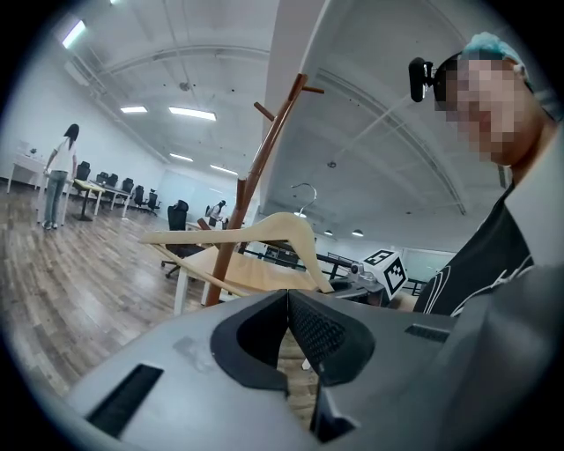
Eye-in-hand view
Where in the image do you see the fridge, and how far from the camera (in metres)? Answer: Not in view
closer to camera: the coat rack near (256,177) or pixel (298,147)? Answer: The coat rack near (256,177)
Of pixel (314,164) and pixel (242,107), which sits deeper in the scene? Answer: Pixel (314,164)
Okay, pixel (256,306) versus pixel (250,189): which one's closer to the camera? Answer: Pixel (256,306)
